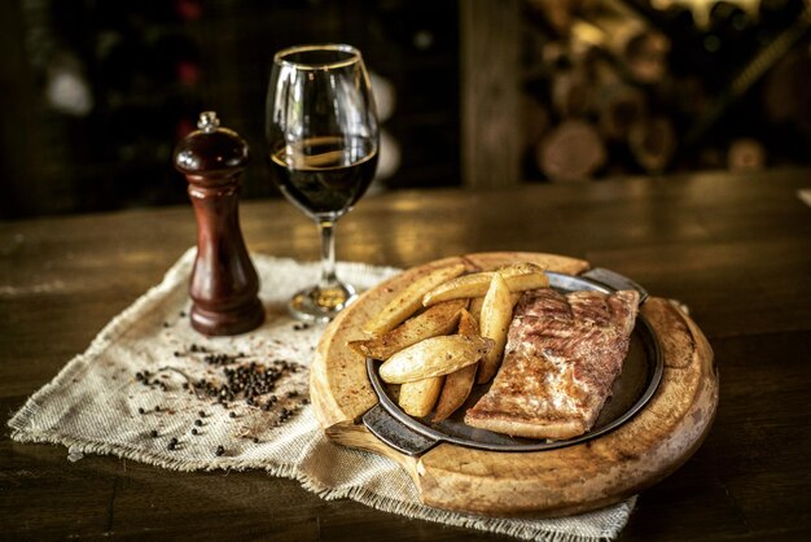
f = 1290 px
Tell me whether the metal serving plate is closer to the camera than the wine glass.
Answer:
Yes
Tell me whether the grilled steak is closer to the camera than the surface at <219, 199>.
Answer:
Yes
Tell me whether the surface at <351, 252> is closer to the camera than the roasted potato wedge pile.
Answer:
No
Which one is farther, camera-wise: the surface at <742, 449> or the wooden pepper grinder?
Answer:
The wooden pepper grinder
How far do you reckon the grilled steak at <557, 363> is from the roasted potato wedge pile at <447, 335> in cm? Roughly is fine.
Answer:
8 cm
What depth would a depth sensor at the camera report for the potato wedge at <483, 280> in cm? Roughly is fine.
Answer:
91 cm
